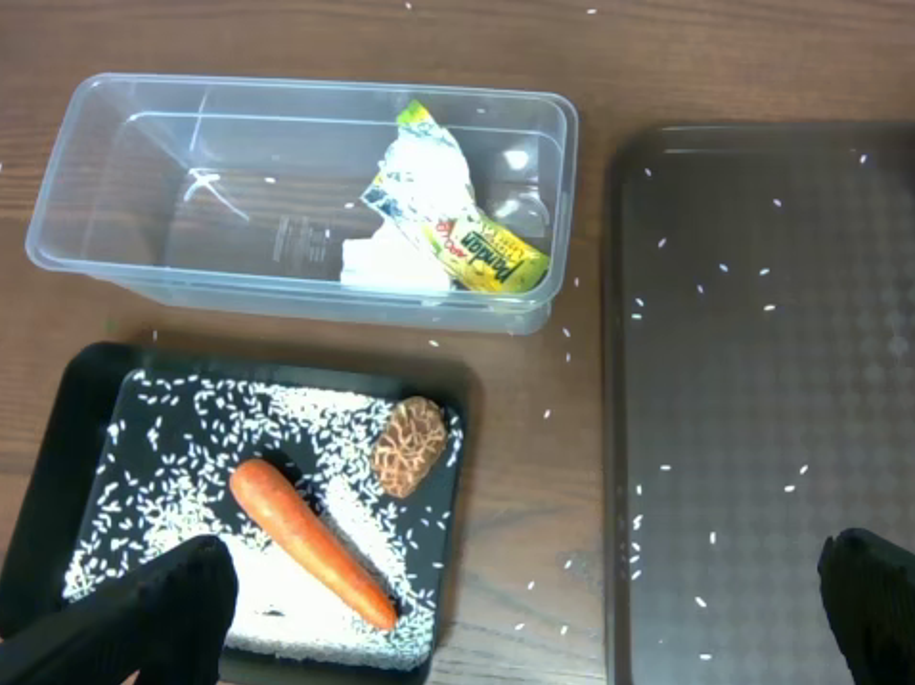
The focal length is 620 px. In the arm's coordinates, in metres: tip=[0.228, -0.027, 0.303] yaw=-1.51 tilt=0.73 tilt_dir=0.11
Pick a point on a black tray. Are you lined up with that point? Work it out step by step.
Black tray: pixel (29, 599)
Where the gripper would land if lowered vertically: (548, 529)
Offset right in the image ≈ -0.324 m
Offset up in the image ≈ -0.047 m
Image right, in the arm's axes = (cos(yaw), sin(yaw)) = (cos(-1.51), sin(-1.51)) = (0.061, -0.998)
Image up, in the arm's axes = (-sin(yaw), cos(yaw)) = (0.998, 0.061)
Move = offset right × image right + offset up × image up = -0.324 × (0.061, -0.998) + (-0.047) × (0.998, 0.061) = (-0.067, 0.320) m
Goal = tip + move = (0.228, -0.027) + (-0.067, 0.320) = (0.161, 0.293) m
Length of the move = √((-0.067)² + 0.320²) = 0.327 m
Lined up (within 0.02 m)? 0.327 ≥ 0.02, so no
